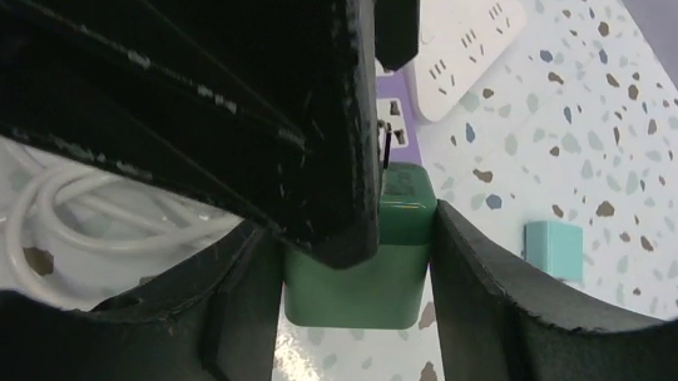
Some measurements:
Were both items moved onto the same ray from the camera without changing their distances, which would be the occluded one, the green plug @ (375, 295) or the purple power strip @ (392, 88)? The purple power strip
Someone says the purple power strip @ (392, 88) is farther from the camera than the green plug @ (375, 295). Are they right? Yes
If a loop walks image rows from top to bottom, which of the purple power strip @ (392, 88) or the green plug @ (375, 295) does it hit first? The purple power strip
